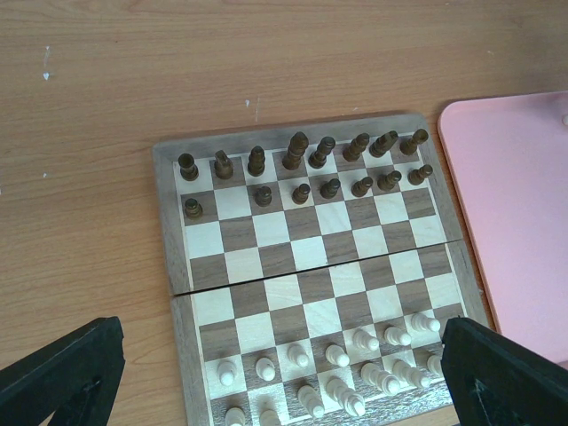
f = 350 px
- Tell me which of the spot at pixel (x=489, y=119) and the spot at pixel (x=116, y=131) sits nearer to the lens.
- The spot at pixel (x=116, y=131)
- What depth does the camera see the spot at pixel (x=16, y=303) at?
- Approx. 11.8 inches
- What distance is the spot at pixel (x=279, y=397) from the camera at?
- Approx. 11.4 inches
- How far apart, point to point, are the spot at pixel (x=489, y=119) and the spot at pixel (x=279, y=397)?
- Approx. 15.3 inches
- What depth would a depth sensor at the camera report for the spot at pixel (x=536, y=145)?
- Approx. 16.4 inches
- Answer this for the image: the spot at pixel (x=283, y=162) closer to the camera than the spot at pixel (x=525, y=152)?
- Yes
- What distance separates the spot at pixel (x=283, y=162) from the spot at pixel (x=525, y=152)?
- Approx. 11.9 inches
